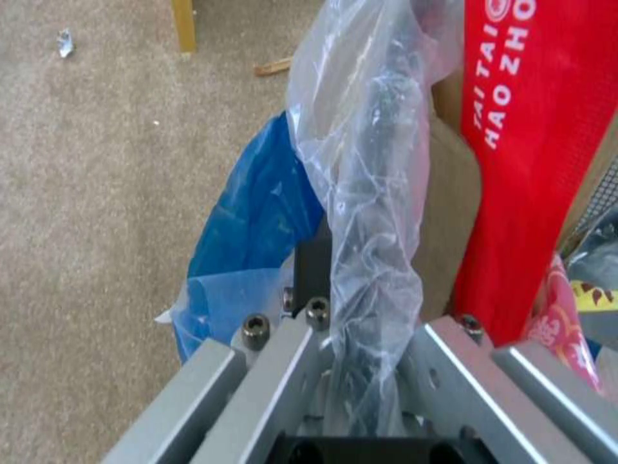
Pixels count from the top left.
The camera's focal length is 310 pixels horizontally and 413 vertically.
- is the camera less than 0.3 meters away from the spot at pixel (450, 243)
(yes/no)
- yes
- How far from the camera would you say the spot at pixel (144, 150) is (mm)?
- 449 millimeters
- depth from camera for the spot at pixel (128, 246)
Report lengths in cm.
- 40.6 centimeters
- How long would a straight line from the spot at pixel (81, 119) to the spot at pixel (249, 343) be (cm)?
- 49.4 centimeters
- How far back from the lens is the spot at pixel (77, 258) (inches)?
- 15.4 inches
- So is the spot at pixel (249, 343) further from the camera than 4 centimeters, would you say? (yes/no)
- yes
